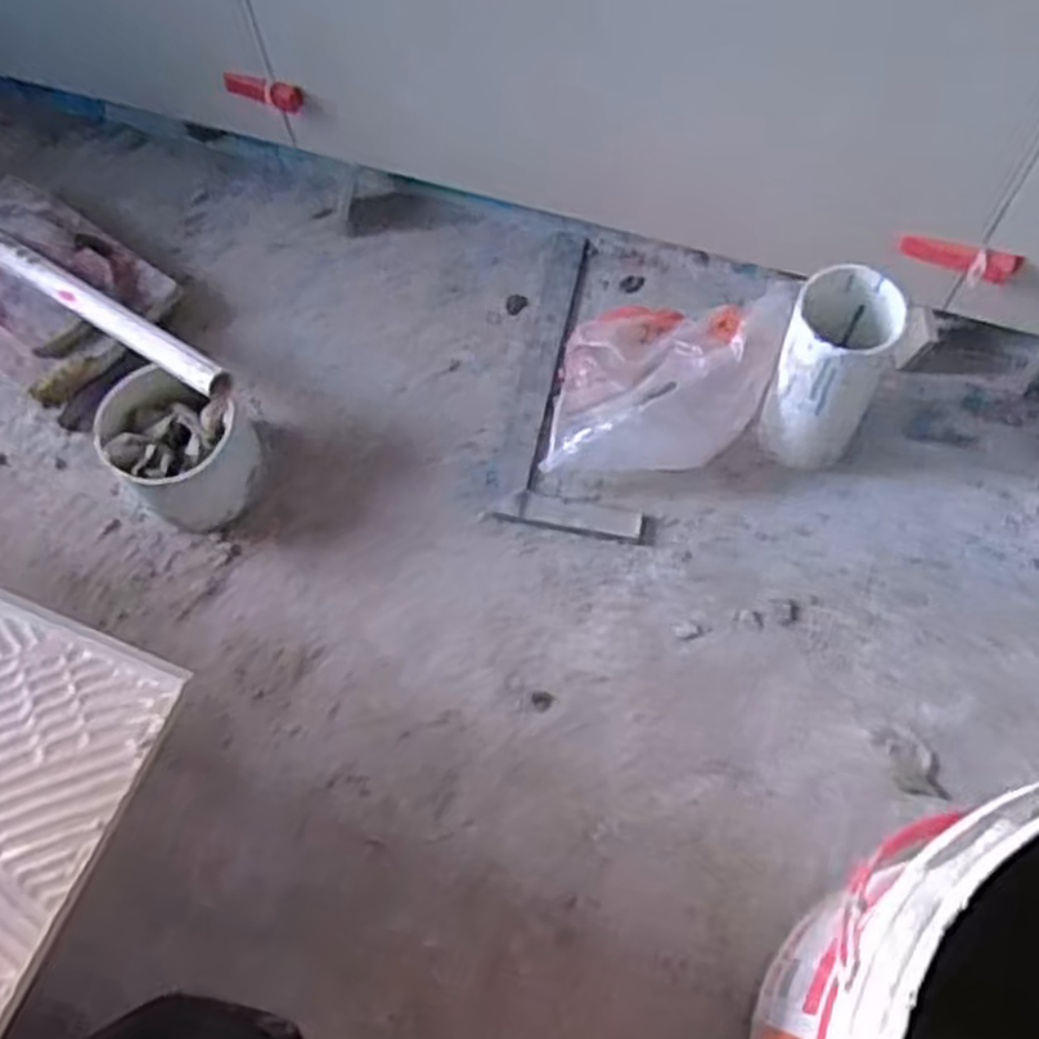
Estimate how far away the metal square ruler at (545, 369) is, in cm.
88.1
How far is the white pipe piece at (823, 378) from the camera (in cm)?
77.6
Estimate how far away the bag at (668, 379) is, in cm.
80.6
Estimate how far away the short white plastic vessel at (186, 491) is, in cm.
82.5
